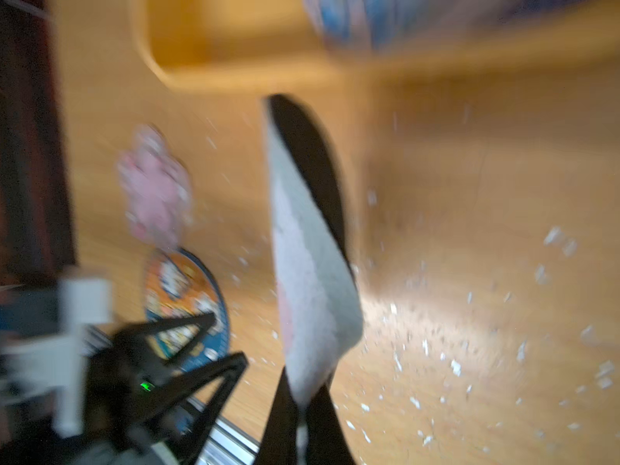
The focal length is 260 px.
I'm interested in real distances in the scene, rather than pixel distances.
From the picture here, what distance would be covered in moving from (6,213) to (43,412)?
0.499 meters

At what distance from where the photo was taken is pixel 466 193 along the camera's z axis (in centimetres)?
19.5

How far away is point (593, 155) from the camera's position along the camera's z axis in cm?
16.6

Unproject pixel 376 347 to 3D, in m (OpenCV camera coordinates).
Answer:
(0.060, 0.098, 0.243)

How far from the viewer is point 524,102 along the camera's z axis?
17.5 centimetres

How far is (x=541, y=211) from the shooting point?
0.592 ft

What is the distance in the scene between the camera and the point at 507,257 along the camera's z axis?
19.2 cm

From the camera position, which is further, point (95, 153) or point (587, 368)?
point (95, 153)

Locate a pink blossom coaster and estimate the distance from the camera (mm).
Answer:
(155, 189), 344 mm

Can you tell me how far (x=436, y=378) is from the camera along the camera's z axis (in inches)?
8.86

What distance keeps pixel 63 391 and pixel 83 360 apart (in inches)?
0.67

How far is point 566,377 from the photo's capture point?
0.619 feet

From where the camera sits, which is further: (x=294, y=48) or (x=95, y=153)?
(x=95, y=153)

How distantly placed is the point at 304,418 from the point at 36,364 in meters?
0.182

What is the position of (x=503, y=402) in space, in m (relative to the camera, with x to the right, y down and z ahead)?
(0.145, 0.120, 0.207)

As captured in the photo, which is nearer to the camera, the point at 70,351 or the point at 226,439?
the point at 70,351

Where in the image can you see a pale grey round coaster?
[306,261]

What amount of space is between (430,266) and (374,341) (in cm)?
8.3

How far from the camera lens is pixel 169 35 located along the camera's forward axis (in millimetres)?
224
